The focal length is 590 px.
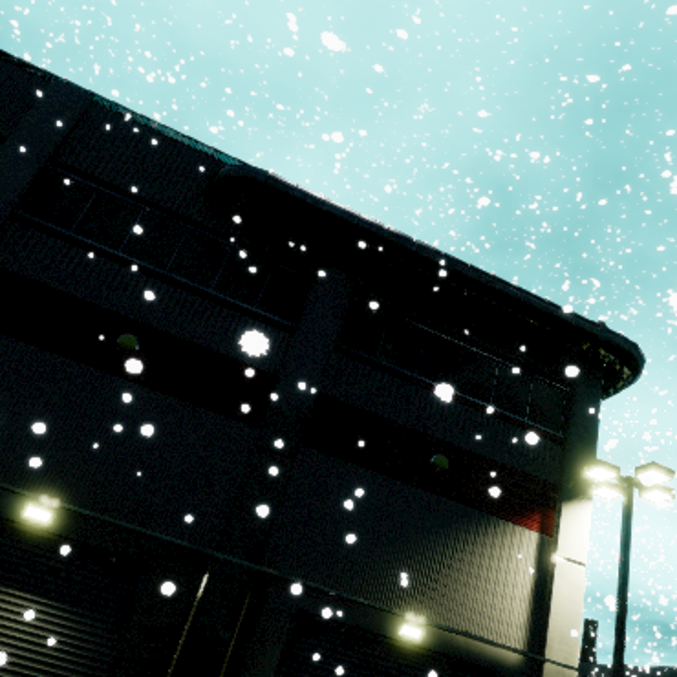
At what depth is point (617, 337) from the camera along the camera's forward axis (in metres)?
16.4

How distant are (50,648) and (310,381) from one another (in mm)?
7648

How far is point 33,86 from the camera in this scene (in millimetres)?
16435

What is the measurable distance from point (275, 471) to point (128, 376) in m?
6.41

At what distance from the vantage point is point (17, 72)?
16502mm

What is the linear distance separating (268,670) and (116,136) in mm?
13639

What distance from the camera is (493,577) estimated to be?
44.2 feet

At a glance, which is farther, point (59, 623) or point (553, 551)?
point (553, 551)

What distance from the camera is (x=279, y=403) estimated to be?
547 inches

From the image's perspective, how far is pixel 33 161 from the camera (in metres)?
15.1

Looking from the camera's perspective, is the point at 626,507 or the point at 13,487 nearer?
the point at 13,487

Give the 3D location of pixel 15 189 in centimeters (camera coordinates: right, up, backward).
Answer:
(-740, 330, -1466)

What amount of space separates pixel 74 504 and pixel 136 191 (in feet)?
24.7

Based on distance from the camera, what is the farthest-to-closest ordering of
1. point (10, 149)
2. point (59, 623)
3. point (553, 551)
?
1. point (10, 149)
2. point (553, 551)
3. point (59, 623)

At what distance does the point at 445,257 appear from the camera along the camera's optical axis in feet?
52.3

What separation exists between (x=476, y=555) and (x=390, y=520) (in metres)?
2.36

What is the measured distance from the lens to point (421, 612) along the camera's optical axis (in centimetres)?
1263

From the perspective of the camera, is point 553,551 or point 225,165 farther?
point 225,165

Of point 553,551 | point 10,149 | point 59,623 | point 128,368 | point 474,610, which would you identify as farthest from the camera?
point 10,149

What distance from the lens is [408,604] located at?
12.6m

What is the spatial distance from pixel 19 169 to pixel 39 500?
26.2 feet

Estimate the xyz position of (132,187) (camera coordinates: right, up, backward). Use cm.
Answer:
(-485, 347, -1499)

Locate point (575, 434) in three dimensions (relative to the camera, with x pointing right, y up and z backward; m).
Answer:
(6.72, -2.78, -15.83)
